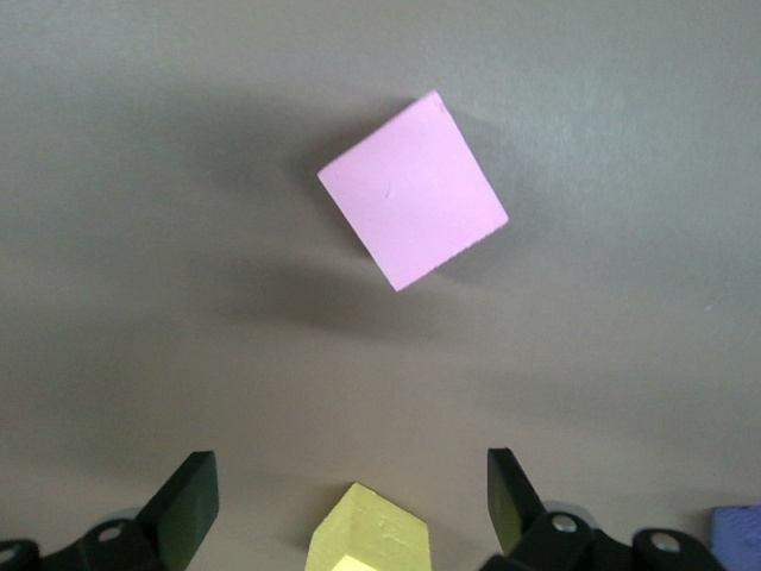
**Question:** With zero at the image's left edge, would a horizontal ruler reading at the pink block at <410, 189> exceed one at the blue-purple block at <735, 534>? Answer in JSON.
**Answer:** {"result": "no"}

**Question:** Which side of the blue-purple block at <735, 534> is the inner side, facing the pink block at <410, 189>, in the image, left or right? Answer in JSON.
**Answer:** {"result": "left"}

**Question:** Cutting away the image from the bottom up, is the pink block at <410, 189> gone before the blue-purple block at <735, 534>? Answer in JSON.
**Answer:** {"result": "no"}

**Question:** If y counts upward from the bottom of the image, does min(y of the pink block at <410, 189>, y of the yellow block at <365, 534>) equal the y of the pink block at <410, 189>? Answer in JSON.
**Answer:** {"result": "no"}

